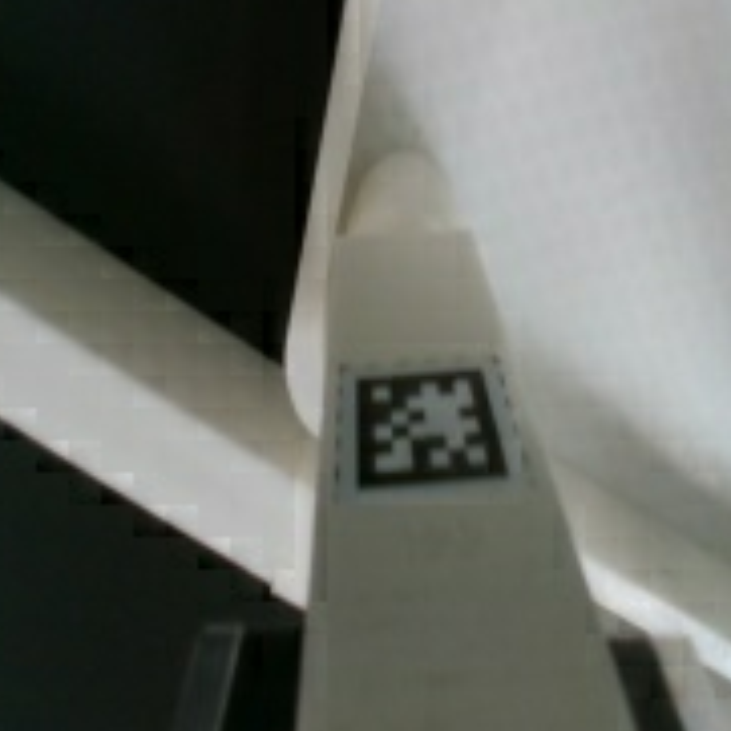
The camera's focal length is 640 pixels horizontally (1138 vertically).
depth to pixel column 656, row 696 (centimeters): 8.0
depth of pixel column 636, row 236 (centimeters): 16.9
pixel column 656, row 696–pixel column 143, row 155 distance (centimeters): 14.8
pixel column 430, row 6 depth from viewpoint (centimeters): 15.9
depth to pixel column 244, row 644 (centimeters): 8.8
distance pixel column 207, row 579 to pixel column 244, row 644 (centimeters): 13.1
pixel column 70, row 115 distance from pixel column 430, row 6 (centimeters): 9.8
